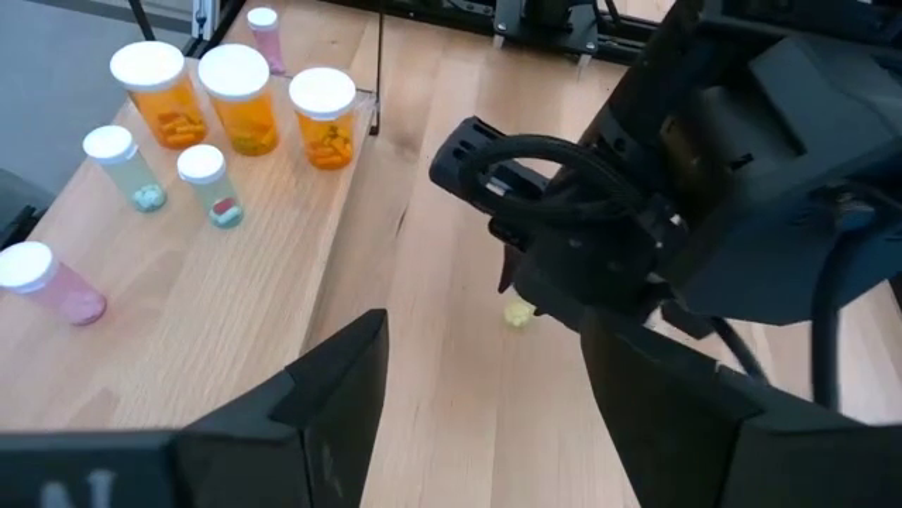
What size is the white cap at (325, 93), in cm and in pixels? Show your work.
Physical size ≈ 4.5 cm
Endpoints: (289, 93), (355, 93)
Size in pixels = 355 − 289 = 66 px
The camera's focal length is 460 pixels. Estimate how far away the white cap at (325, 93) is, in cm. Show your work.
Depth = focal length × physical size ÷ size in pixels = 460 × 4.5 ÷ 66 = 31.4 cm
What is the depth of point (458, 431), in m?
0.32
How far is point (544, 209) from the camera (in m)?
0.21
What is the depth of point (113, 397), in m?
0.27
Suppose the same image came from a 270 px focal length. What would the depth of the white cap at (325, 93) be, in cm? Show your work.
Depth = focal length × physical size ÷ size in pixels = 270 × 4.5 ÷ 66 = 18.4 cm
